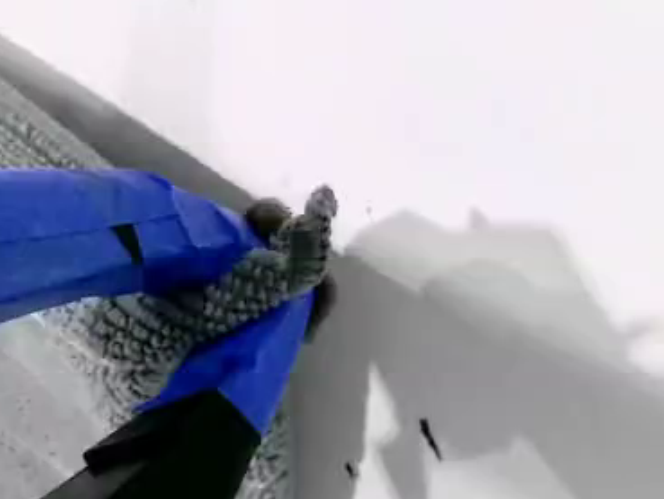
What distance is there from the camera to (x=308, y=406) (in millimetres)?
161

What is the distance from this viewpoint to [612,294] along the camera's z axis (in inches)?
4.80

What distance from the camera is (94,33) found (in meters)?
0.159

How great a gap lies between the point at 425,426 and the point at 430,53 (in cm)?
6.6

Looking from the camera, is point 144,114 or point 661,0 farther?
point 144,114

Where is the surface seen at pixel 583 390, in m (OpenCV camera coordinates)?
(0.040, 0.022, 0.129)

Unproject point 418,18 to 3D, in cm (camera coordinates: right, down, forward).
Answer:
(1.3, -3.6, 12.4)

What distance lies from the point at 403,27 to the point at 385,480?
84mm

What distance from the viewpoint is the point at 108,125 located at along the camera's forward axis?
0.164 meters

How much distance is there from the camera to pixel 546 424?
0.443 feet

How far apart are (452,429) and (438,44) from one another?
0.220ft

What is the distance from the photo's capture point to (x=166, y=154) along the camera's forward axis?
0.520 ft

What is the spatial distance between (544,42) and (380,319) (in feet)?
0.186

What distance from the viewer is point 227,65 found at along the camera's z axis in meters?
0.145

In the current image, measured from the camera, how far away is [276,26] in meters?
0.137

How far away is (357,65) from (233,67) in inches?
1.00

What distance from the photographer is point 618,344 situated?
0.406 ft

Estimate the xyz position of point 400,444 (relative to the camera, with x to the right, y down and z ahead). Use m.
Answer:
(0.013, 0.036, 0.152)

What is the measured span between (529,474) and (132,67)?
0.341 feet
